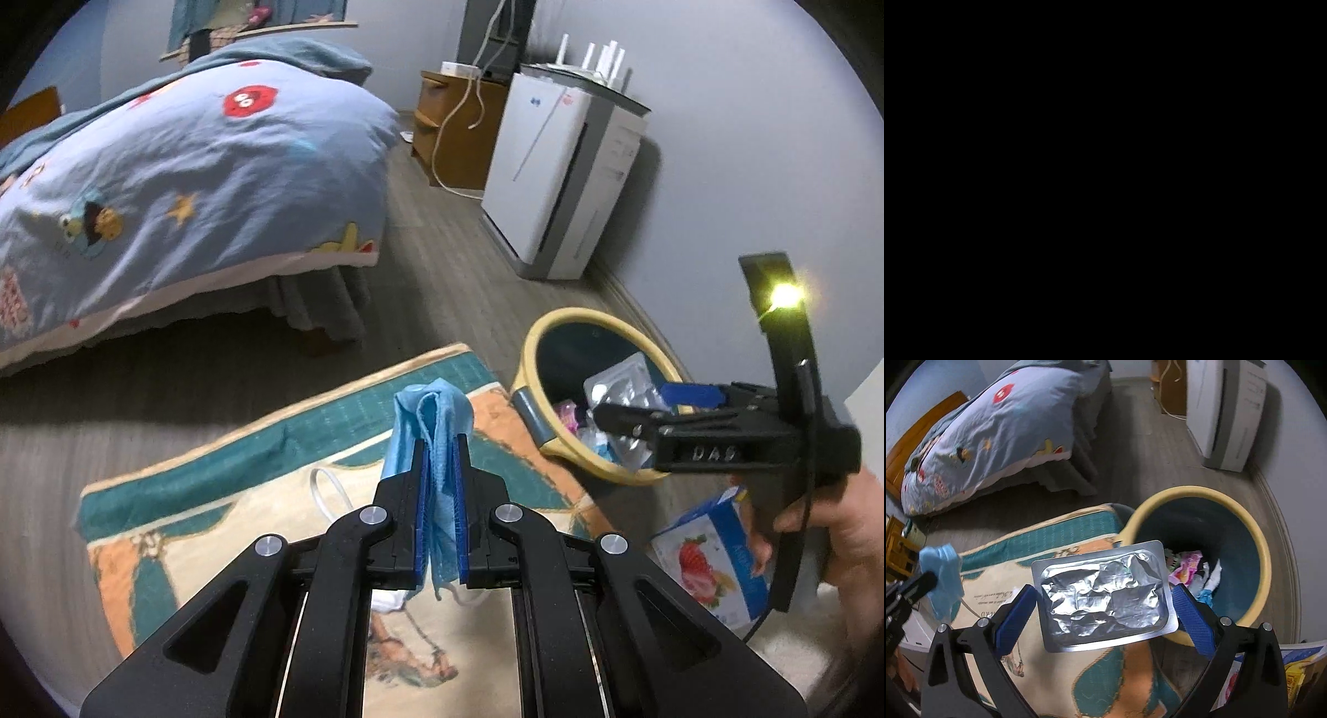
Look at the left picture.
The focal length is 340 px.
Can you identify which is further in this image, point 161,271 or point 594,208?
point 594,208

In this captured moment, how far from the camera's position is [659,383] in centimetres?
42.9

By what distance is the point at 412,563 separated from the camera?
0.066 m

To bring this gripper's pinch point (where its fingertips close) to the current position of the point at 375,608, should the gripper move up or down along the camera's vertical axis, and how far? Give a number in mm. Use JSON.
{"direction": "down", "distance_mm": 162}

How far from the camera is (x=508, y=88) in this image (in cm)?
94.9

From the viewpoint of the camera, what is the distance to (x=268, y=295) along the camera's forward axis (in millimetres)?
465

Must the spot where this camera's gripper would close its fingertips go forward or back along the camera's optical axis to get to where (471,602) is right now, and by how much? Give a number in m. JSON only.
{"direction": "forward", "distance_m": 0.105}

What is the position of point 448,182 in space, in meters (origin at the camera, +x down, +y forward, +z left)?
(-0.761, 1.281, -0.024)

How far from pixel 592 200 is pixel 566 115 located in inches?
9.65

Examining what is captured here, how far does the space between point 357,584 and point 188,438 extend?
2.050 feet

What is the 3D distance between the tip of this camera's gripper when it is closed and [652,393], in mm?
189

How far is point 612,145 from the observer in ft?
2.067

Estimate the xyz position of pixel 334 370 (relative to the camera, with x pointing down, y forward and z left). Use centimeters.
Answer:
(0.9, 64.0, 20.7)

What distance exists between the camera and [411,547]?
0.071 metres

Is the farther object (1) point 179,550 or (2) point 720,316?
(2) point 720,316

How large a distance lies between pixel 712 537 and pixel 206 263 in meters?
0.849

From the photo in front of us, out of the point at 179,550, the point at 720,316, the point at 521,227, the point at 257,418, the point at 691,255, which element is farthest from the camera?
the point at 521,227

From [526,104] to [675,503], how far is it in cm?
106.8

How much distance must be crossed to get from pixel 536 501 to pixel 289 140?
1.551ft

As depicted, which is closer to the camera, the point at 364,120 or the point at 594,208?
the point at 364,120

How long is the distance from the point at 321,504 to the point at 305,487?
2.3 cm

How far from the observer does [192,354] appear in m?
0.592

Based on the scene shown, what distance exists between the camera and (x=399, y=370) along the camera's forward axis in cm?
37.0

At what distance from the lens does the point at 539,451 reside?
333 millimetres

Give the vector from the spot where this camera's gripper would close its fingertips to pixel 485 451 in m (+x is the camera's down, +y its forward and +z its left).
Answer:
(0.051, 0.196, -0.042)

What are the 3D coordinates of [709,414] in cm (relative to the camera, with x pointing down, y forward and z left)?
(2.5, 13.4, -13.7)

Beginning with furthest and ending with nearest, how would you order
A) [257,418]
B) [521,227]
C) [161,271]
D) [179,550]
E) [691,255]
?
1. [521,227]
2. [691,255]
3. [257,418]
4. [161,271]
5. [179,550]
